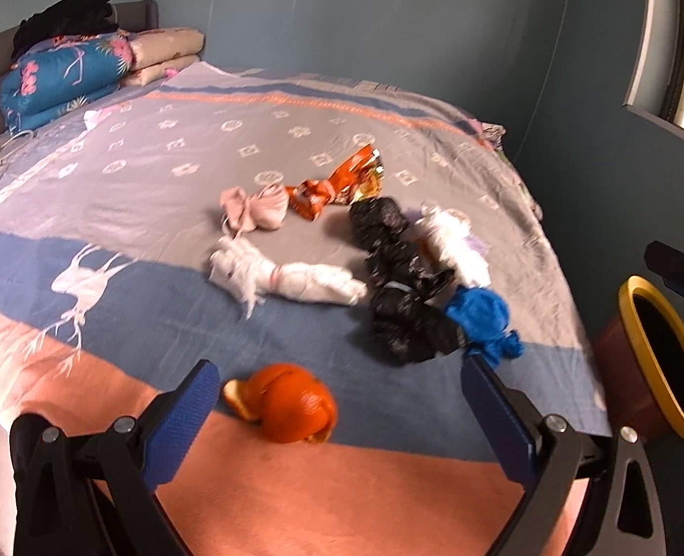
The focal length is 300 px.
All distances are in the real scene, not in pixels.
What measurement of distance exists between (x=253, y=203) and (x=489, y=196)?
1.394 ft

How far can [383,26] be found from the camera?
1.20 m

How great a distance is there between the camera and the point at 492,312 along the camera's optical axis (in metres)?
0.25

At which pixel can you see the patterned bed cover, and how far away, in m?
(153, 257), 0.278 m

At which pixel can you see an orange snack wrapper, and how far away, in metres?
[340,185], 0.381 metres

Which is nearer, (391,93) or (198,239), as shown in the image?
(198,239)

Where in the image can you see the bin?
[660, 355]

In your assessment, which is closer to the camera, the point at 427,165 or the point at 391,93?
the point at 427,165

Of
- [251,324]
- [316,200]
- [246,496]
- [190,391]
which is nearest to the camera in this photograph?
[190,391]

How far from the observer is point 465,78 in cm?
128.4

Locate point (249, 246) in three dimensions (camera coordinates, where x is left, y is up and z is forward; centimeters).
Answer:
(9.3, 3.2, 29.4)

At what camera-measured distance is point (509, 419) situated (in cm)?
7.1

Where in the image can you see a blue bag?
(485, 321)

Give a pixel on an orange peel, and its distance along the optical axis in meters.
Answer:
[286, 409], 0.159 meters

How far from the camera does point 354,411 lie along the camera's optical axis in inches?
7.80

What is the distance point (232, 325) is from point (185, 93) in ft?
2.75

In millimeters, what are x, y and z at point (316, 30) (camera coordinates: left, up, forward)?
(144, 1410, 1287)

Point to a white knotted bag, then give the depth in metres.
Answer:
[286, 281], 0.247 metres

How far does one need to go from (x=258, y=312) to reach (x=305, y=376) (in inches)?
3.66

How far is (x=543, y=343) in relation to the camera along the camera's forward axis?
27.0 centimetres

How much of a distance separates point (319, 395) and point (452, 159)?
56.9 centimetres

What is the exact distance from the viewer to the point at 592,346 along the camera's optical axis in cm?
29.0

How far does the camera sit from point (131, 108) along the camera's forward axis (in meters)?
0.58
